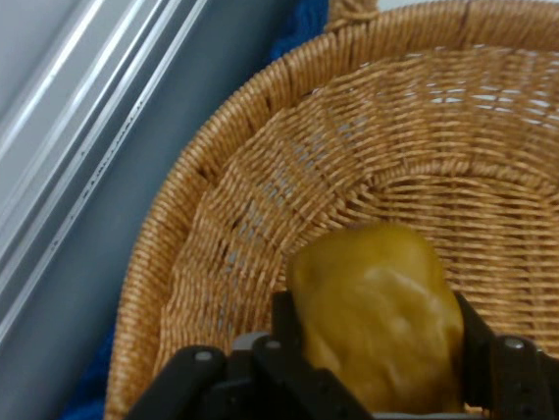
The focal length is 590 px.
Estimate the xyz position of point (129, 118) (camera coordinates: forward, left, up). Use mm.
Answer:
(456, 115, 71)

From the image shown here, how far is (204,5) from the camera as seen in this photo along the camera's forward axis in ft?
1.60

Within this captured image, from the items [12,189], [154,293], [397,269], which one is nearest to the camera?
[397,269]

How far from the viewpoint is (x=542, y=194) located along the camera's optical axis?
11.42 inches

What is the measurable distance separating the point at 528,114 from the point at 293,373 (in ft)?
0.71

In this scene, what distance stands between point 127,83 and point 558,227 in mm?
308

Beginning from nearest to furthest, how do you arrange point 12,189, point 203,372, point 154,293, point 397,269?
point 203,372 → point 397,269 → point 154,293 → point 12,189

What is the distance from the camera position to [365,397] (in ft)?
0.47

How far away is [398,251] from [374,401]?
3.9cm

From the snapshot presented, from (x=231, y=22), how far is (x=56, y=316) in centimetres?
28.8

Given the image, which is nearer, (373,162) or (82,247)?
(373,162)

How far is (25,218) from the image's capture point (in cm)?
40.4

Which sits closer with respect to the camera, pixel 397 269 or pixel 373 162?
pixel 397 269

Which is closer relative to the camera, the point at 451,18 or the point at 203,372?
the point at 203,372

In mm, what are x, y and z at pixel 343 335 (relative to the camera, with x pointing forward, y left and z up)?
(149, -16, -31)

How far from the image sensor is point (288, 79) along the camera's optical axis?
0.871 ft

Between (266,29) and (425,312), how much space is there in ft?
1.49

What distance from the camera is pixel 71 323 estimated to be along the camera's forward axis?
0.49 m

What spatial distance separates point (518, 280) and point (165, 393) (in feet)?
0.70

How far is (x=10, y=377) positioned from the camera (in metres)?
0.45

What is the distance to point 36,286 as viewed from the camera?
0.44m

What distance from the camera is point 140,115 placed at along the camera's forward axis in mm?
467

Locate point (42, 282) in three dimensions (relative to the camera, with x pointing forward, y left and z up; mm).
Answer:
(442, 177, -54)
